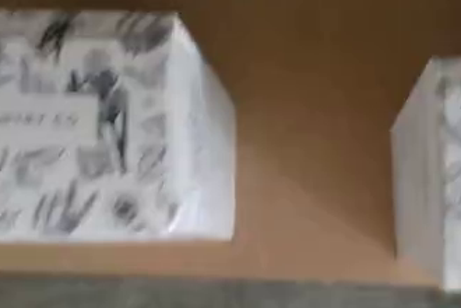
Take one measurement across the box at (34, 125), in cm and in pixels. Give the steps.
True span ≈ 6.6 cm
Edges: (34, 11), (34, 241)
Span in pixels = 241 - 11 = 230 px
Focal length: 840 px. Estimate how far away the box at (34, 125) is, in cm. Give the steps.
Depth = focal length · true span / span in pixels = 840 · 6.6 / 230 = 24.1 cm
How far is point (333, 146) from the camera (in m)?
0.42
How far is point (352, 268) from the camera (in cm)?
41.2
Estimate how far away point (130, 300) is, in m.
0.48
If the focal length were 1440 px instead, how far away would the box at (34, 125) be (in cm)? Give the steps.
Depth = focal length · true span / span in pixels = 1440 · 6.6 / 230 = 41.3 cm
